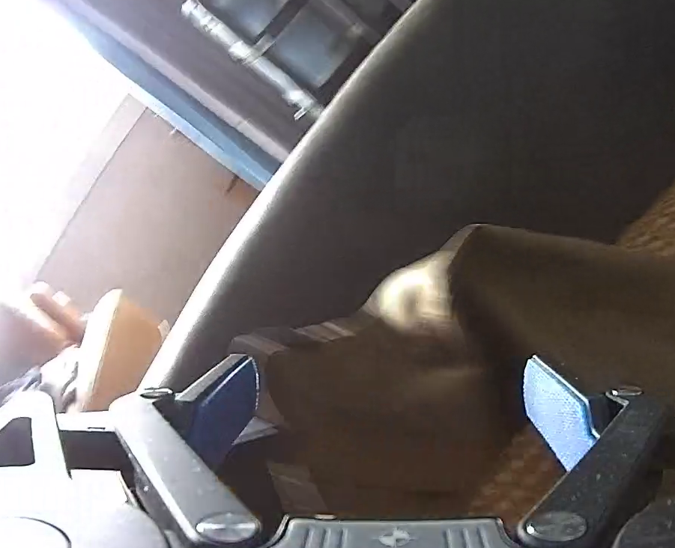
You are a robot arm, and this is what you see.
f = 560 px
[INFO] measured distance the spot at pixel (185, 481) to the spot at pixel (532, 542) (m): 0.046
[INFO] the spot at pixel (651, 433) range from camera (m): 0.077
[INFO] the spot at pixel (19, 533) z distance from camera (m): 0.054
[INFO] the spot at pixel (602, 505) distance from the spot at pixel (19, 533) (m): 0.072
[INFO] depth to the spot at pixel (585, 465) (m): 0.070
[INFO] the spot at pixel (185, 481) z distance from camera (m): 0.072
